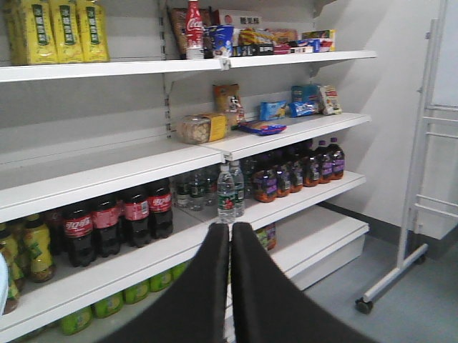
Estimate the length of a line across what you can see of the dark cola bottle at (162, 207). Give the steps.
True span ≈ 7.3 cm
Opposite edges: (149, 208), (171, 207)
Apparent span = √((171 - 149)² + (208 - 207)²) = 22 px
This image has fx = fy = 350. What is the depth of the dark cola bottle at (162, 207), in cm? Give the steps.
Distance from the camera = focal length · true span / apparent span = 350 · 7.3 / 22 = 116.1 cm
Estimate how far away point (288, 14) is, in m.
1.667
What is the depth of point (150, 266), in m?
1.066
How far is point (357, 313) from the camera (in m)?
1.430
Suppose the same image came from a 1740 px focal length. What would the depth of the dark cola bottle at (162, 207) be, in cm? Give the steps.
Distance from the camera = focal length · true span / apparent span = 1740 · 7.3 / 22 = 577.4 cm
